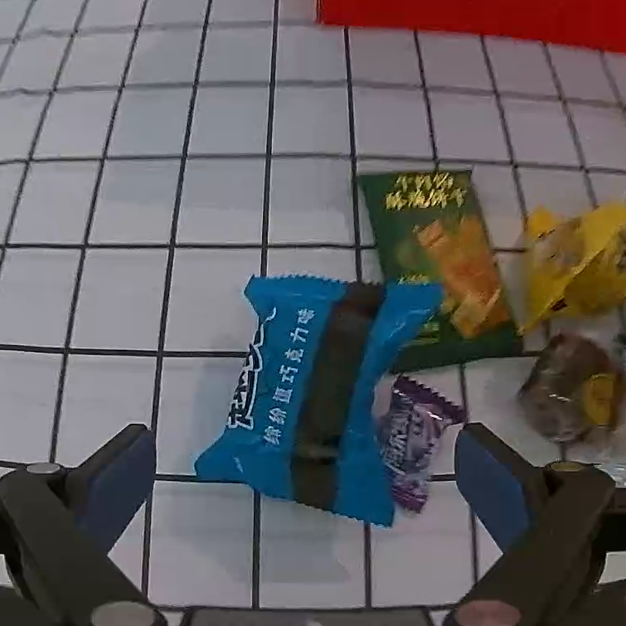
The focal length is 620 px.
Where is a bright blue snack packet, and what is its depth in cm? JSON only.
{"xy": [301, 439], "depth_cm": 18.2}
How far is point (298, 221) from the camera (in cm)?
25.8
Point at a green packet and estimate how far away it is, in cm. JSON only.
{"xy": [429, 230], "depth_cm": 24.3}
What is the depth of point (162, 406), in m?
0.22
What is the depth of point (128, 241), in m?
0.25
